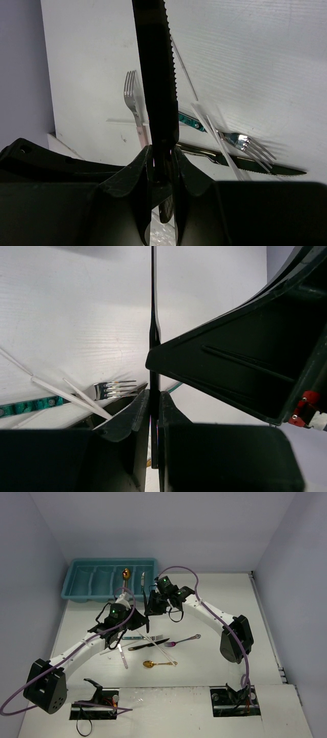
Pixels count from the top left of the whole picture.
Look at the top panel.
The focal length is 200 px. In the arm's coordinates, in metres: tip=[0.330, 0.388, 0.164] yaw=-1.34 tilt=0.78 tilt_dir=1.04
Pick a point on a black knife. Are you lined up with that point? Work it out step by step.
Black knife: pixel (156, 77)
Going straight down, the gripper lands at: (161, 150)
Error right in the image ≈ 0.001 m
Error up in the image ≈ 0.054 m
Image right, in the arm's axes = (cos(yaw), sin(yaw)) = (cos(-1.34), sin(-1.34)) = (0.229, -0.973)
Image up, in the arm's axes = (-sin(yaw), cos(yaw)) = (0.973, 0.229)
Move = error right · image right + error up · image up = 0.001 · (0.229, -0.973) + 0.054 · (0.973, 0.229) = (0.053, 0.011) m
Target = tip + move = (0.330, 0.388) + (0.053, 0.011) = (0.383, 0.399) m
Length of the move = √(0.053² + 0.011²) = 0.054 m
Lined up (within 0.02 m)? 0.054 ≥ 0.02, so no
